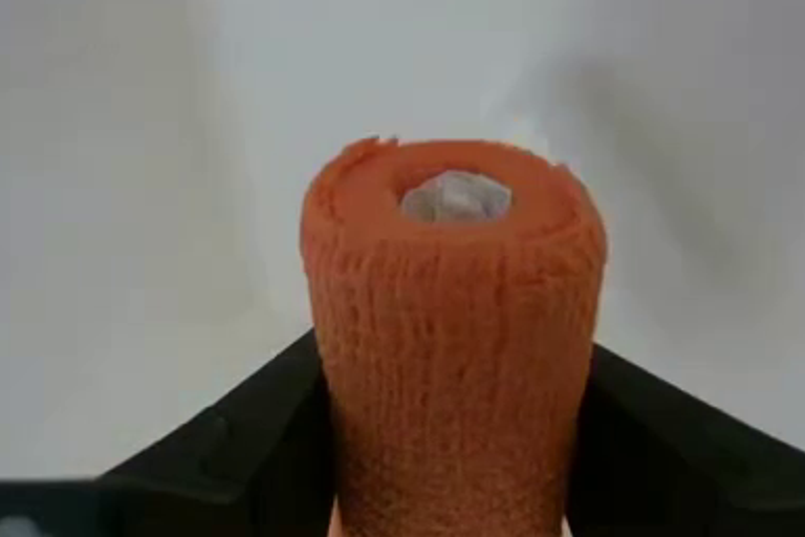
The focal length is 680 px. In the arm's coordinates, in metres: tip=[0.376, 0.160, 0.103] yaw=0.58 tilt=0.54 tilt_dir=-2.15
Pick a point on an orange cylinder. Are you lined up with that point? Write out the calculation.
Orange cylinder: at (455, 336)
Going straight down, the gripper lands at: (446, 355)
Offset right in the image ≈ 0.010 m
Offset up in the image ≈ 0.027 m
Image right, in the arm's axes = (cos(yaw), sin(yaw)) = (cos(0.58), sin(0.58)) = (0.836, 0.548)
Image up, in the arm's axes = (-sin(yaw), cos(yaw)) = (-0.548, 0.836)
Move = offset right · image right + offset up · image up = 0.010 · (0.836, 0.548) + 0.027 · (-0.548, 0.836) = (-0.006, 0.028) m
Goal = tip + move = (0.376, 0.160) + (-0.006, 0.028) = (0.370, 0.188) m
Length of the move = √((-0.006)² + 0.028²) = 0.029 m
Lined up (within 0.02 m)? 0.029 ≥ 0.02, so no
